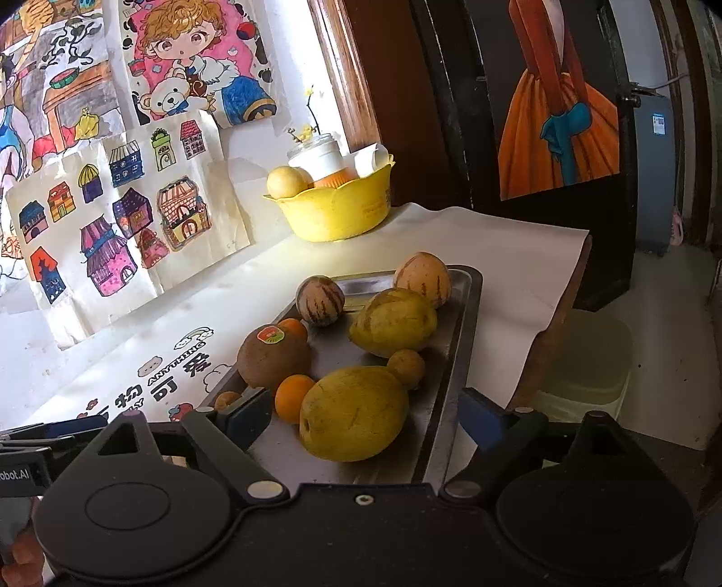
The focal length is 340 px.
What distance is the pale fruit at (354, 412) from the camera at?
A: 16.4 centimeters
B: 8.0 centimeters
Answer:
A
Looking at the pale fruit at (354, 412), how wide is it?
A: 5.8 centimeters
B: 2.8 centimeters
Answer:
A
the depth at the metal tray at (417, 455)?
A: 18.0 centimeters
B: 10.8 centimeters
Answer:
A
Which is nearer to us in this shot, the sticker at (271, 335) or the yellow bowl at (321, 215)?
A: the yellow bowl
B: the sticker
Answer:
B
